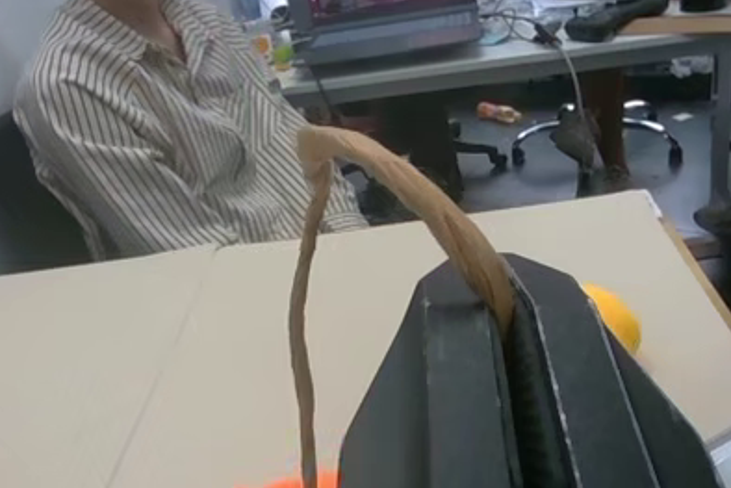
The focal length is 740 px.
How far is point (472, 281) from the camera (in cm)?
8.1
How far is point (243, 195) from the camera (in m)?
1.061
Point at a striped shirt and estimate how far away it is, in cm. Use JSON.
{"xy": [164, 151], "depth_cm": 95.8}
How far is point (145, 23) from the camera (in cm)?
100.6
